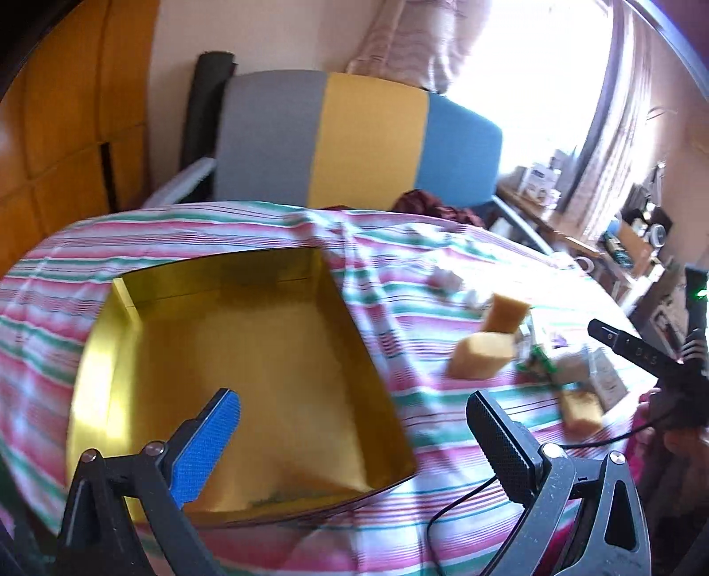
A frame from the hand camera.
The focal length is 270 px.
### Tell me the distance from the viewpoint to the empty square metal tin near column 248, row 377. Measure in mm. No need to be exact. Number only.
248

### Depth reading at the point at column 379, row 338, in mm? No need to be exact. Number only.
312

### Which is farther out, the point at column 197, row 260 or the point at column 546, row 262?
point at column 546, row 262

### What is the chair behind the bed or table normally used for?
Sitting on

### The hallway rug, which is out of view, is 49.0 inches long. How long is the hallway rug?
The hallway rug is 49.0 inches long.

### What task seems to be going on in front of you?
Putting small items into a container

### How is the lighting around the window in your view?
The window is very bright and overexposed.

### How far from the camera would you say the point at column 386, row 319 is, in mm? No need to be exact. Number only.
321

